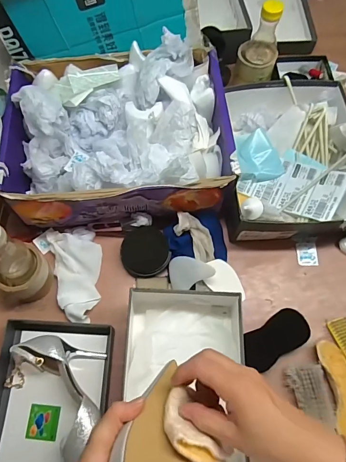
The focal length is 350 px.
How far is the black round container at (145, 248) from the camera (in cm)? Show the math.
Opposite edges: (144, 226), (144, 278)
Physical size: about 9.7 cm
Apparent size = 278 - 226 = 52 px
Depth = focal length * physical size / apparent size = 350 * 9.7 / 52 = 65.3 cm
